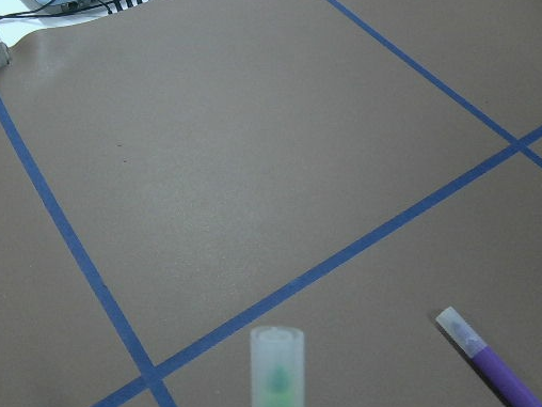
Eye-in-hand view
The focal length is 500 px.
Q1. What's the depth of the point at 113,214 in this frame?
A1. 41 centimetres or so.

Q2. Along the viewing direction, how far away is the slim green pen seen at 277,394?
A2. Its depth is about 15 centimetres.

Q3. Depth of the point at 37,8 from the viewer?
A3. It's 73 centimetres away.

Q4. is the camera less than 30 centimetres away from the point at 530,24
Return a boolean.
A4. False

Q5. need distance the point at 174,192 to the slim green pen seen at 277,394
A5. Best guess: 30 centimetres.

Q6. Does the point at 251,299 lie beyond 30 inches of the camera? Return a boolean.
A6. False

